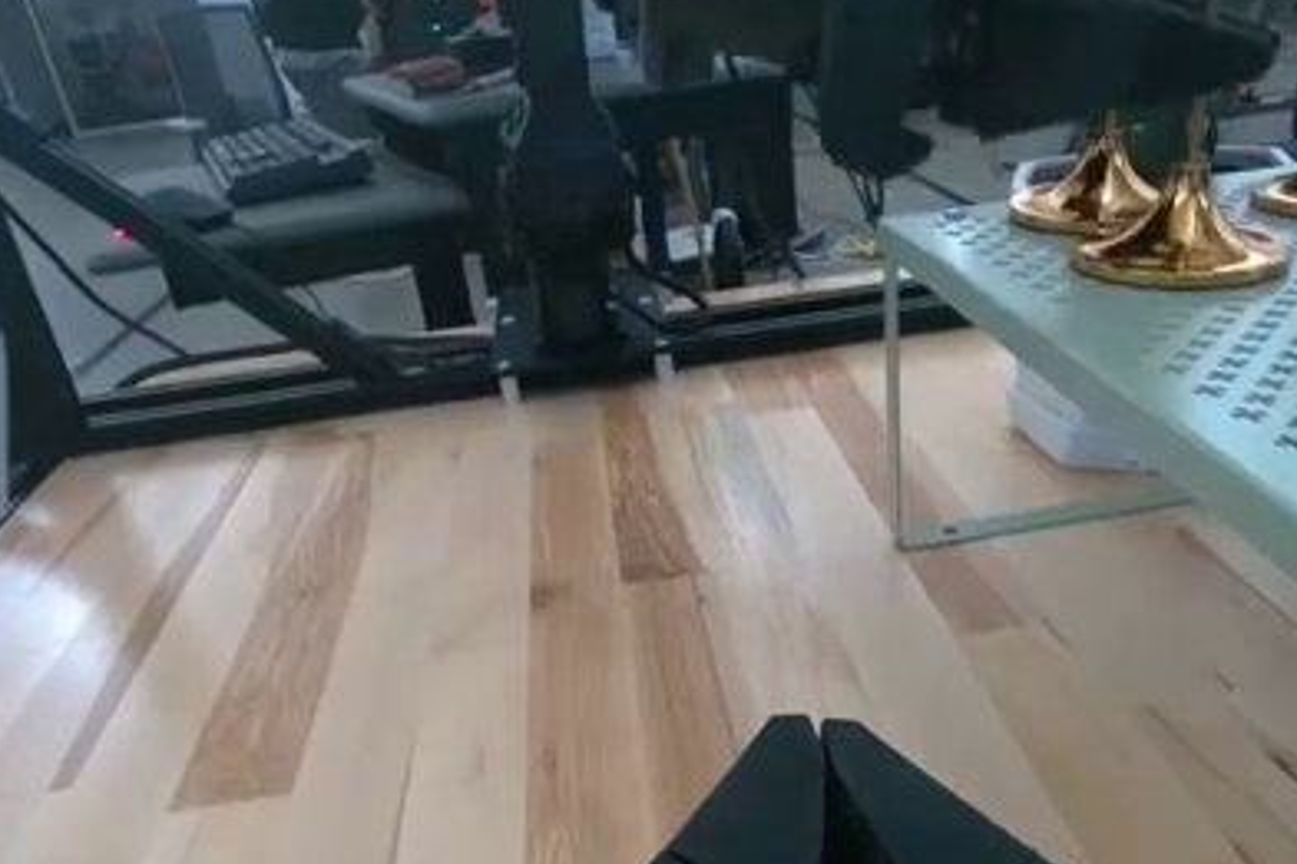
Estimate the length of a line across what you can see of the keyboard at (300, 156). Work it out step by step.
Actual size ≈ 16.1 cm
Edge pixels: (210, 174), (359, 145)
Size in pixels = √((359 - 210)² + (174 - 145)²) = 152 px
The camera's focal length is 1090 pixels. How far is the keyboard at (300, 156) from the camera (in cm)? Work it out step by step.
Distance from the camera = focal length × actual size / size in pixels = 1090 × 16.1 / 152 = 115.5 cm
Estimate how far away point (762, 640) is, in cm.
45.4
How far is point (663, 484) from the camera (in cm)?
59.3
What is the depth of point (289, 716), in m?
0.439
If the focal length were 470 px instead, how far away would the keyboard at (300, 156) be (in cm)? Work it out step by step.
Distance from the camera = focal length × actual size / size in pixels = 470 × 16.1 / 152 = 49.8 cm
